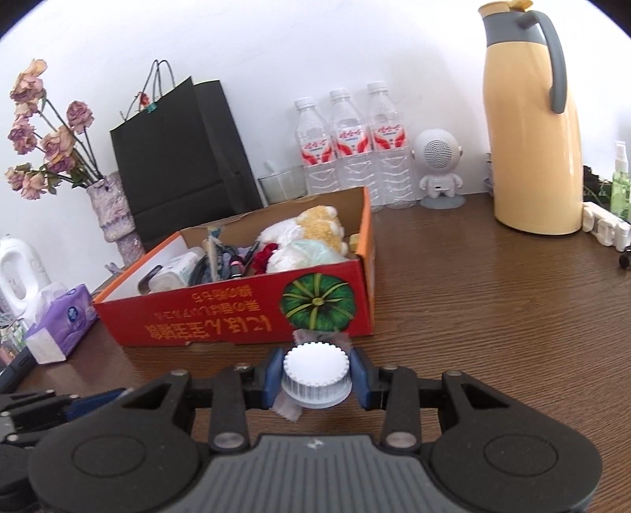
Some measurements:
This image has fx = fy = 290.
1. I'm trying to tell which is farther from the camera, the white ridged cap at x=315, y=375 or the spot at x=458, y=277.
The farther one is the spot at x=458, y=277.
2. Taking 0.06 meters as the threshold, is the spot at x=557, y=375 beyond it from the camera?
yes
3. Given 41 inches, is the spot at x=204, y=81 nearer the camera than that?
yes
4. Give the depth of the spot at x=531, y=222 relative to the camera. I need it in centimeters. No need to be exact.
29 centimeters or so.
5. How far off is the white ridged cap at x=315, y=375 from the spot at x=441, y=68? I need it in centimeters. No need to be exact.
About 54 centimeters, straight-line.
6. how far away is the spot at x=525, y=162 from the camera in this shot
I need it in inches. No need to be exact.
Looks like 10 inches.
